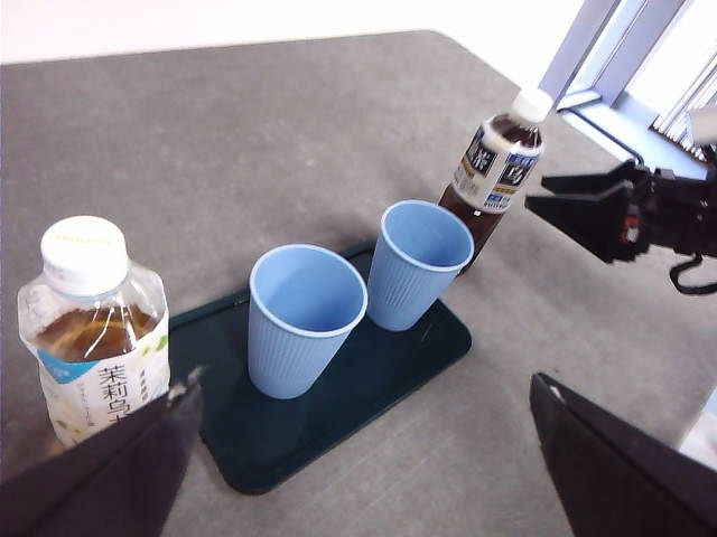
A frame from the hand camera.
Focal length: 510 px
To center on the bottle at (93,321), the arm must translate left.
The forward distance from the fingertips along the gripper's pointing direction to the bottle at (93,321) is 93 mm.
